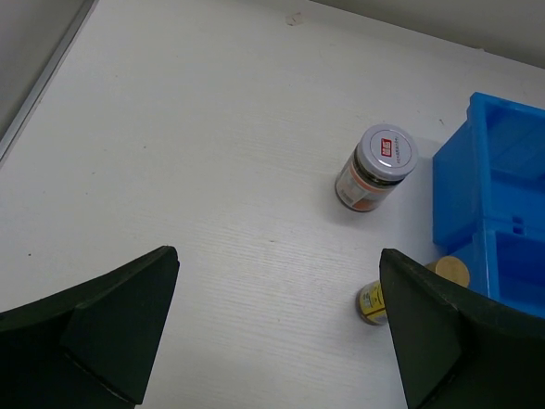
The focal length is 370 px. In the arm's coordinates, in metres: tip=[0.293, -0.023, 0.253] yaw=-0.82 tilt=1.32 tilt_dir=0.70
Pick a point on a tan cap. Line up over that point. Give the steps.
Tan cap: at (449, 267)
Where the gripper would land: (237, 329)
Offset right in the image ~ 0.143 m
Offset up in the image ~ 0.030 m
Image right, in the arm's axes = (cos(yaw), sin(yaw)) = (cos(-0.82), sin(-0.82)) = (0.682, -0.731)
Image up, in the arm's axes = (-sin(yaw), cos(yaw)) = (0.731, 0.682)
Move = offset right * image right + offset up * image up = 0.143 * (0.682, -0.731) + 0.030 * (0.731, 0.682) = (0.119, -0.084) m
New position = tip + move = (0.293, -0.023) + (0.119, -0.084) = (0.412, -0.107) m
Distance to move = sqrt(0.119**2 + (-0.084)**2) = 0.146 m
Lined up before the move (within 0.02 m)? 0.146 >= 0.02, so no
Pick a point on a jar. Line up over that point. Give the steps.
Jar: at (384, 158)
Where the gripper would land: (237, 329)
Offset right in the image ~ 0.127 m
Offset up in the image ~ 0.155 m
Image right, in the arm's axes = (cos(yaw), sin(yaw)) = (cos(-0.82), sin(-0.82)) = (0.682, -0.731)
Image up, in the arm's axes = (-sin(yaw), cos(yaw)) = (0.731, 0.682)
Move = offset right * image right + offset up * image up = 0.127 * (0.682, -0.731) + 0.155 * (0.731, 0.682) = (0.200, 0.013) m
New position = tip + move = (0.293, -0.023) + (0.200, 0.013) = (0.493, -0.010) m
Distance to move = sqrt(0.200**2 + 0.013**2) = 0.200 m
Lined up before the move (within 0.02 m)? 0.200 >= 0.02, so no
